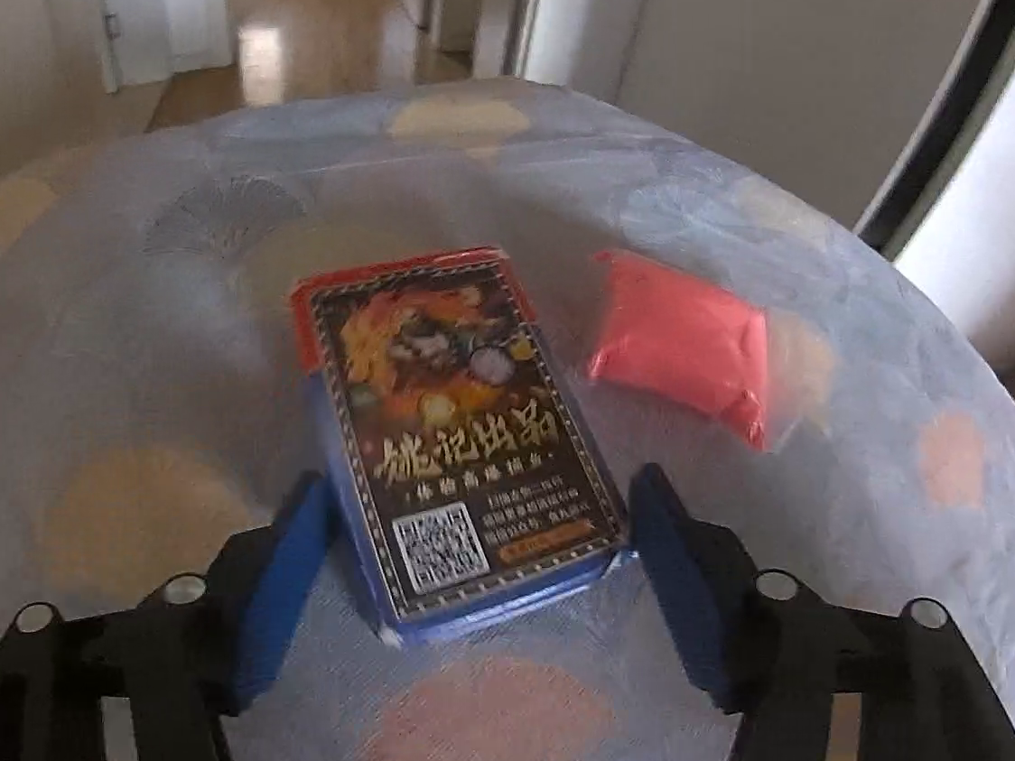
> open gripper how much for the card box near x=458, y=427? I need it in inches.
approximately 2.1 in
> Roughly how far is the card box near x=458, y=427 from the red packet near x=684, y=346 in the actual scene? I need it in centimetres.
approximately 6.6 cm
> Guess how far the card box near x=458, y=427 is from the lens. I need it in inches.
approximately 4.7 in
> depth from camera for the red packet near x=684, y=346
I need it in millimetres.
approximately 142 mm
